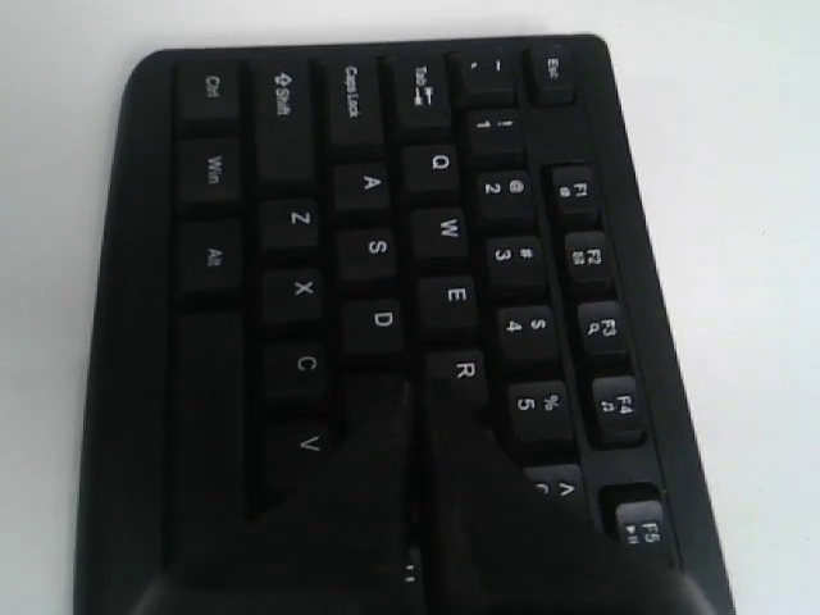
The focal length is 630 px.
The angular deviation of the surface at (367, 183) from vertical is 87°.
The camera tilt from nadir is 16°.
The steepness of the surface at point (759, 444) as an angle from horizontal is 0°.
